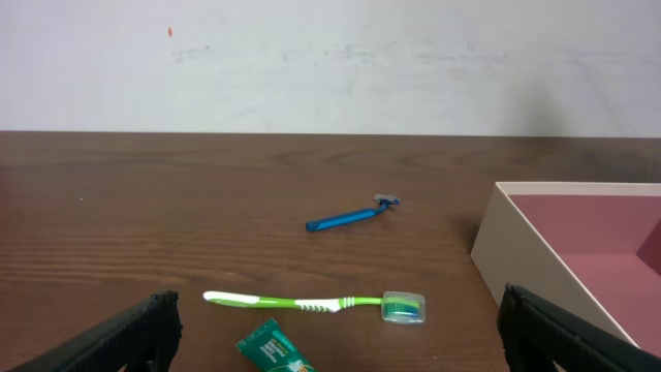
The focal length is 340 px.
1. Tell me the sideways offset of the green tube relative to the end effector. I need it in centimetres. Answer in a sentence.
Lining my fingers up with the green tube takes a sideways move of 4.9 cm left.
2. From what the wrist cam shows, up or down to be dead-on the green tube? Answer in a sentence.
For pointing at the green tube, the required shift in the wrist image is down.
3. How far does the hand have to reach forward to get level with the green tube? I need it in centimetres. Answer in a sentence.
Only counting the approach direction, the green tube is forward of the fingertip plane by 10.1 cm.
